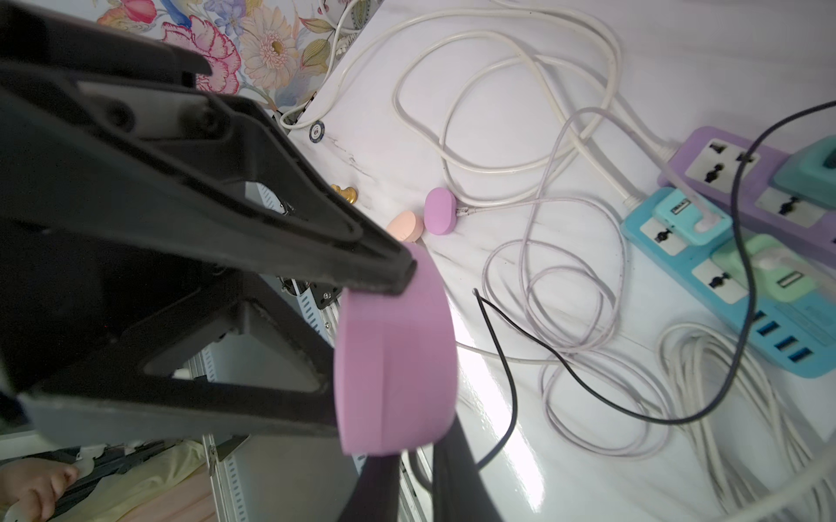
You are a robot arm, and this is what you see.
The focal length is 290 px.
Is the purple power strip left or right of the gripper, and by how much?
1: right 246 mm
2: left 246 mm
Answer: 1
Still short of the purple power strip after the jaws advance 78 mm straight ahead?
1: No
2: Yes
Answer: 2
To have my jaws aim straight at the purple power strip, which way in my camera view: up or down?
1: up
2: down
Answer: 1
